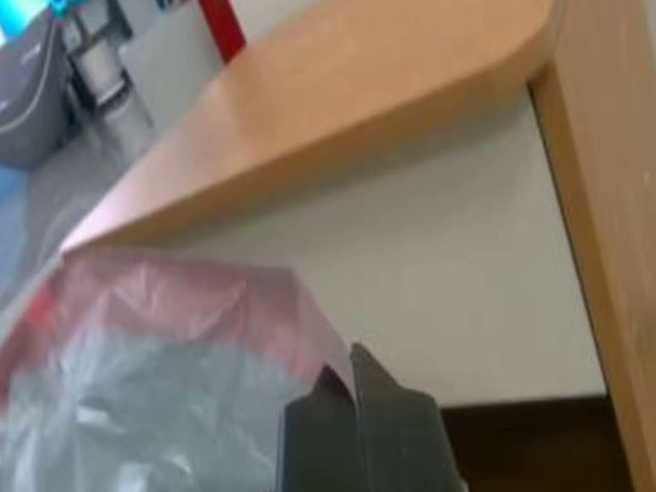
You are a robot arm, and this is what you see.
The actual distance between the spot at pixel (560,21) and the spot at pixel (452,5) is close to 10.5 cm.
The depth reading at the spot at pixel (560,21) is 29.7 cm.
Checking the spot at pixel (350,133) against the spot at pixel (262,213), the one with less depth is the spot at pixel (350,133).
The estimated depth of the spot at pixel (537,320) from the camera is 35.0 cm.
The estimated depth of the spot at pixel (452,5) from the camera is 39.1 cm.
